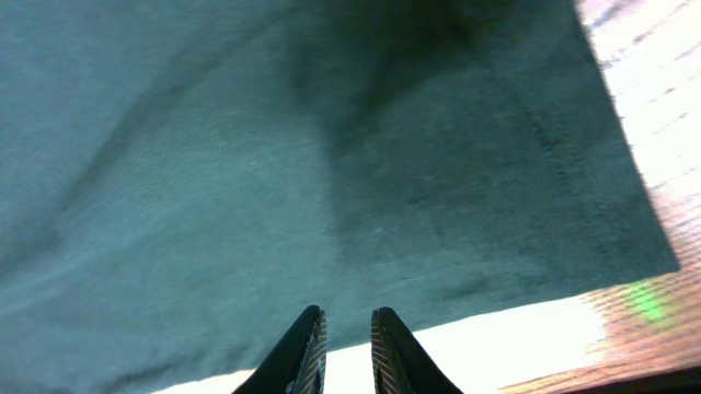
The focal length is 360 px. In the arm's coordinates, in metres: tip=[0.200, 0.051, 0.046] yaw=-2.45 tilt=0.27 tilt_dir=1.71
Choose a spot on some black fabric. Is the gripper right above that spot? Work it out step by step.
Black fabric: pixel (278, 154)
Going straight down, the gripper lands at: (368, 198)
Error right in the picture ≈ -0.034 m
Error up in the picture ≈ 0.015 m
Picture right, in the arm's axes = (cos(yaw), sin(yaw)) = (cos(-2.45), sin(-2.45)) = (-0.770, -0.638)
Picture up, in the arm's axes = (-sin(yaw), cos(yaw)) = (0.638, -0.770)
Move = error right · picture right + error up · picture up = -0.034 · (-0.770, -0.638) + 0.015 · (0.638, -0.770) = (0.036, 0.010) m
New position = tip + move = (0.200, 0.051) + (0.036, 0.010) = (0.236, 0.061) m
Length of the move = √(0.036² + 0.010²) = 0.037 m
Lined up (within 0.02 m)? 0.037 ≥ 0.02, so no
